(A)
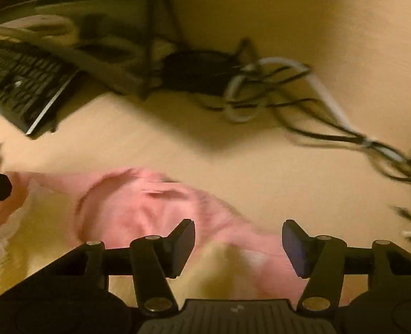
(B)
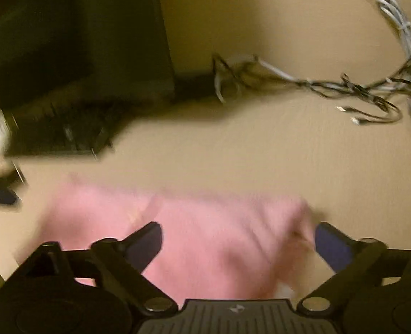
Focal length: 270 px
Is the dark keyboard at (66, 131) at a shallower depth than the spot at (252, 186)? no
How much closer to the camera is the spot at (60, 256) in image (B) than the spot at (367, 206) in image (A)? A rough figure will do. 135 millimeters
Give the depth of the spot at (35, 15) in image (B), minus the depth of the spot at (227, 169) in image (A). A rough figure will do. 147 millimeters
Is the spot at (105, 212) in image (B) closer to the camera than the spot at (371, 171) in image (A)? no
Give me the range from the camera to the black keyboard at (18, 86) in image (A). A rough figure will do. about 297 millimeters
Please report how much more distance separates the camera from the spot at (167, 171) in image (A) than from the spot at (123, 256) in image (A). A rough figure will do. about 154 millimeters
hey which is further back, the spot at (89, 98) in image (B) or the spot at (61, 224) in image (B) the spot at (89, 98) in image (B)
